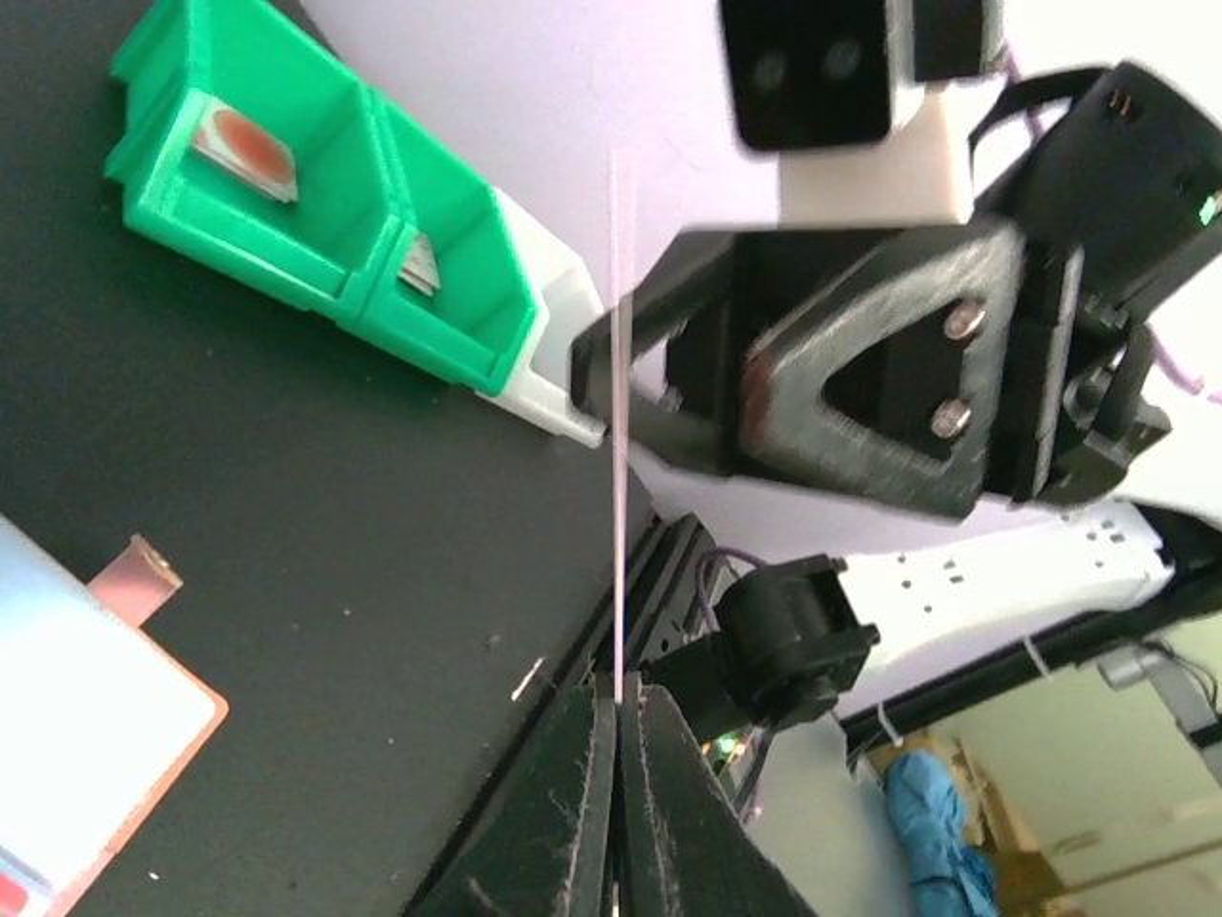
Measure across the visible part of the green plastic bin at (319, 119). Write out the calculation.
True size ≈ 17.7 cm
Edge pixels: (112, 72), (406, 219)
Size in the image = √((406 - 112)² + (219 - 72)²) = 329 px
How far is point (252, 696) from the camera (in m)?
0.278
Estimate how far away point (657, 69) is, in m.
0.685
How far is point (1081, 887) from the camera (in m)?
2.724
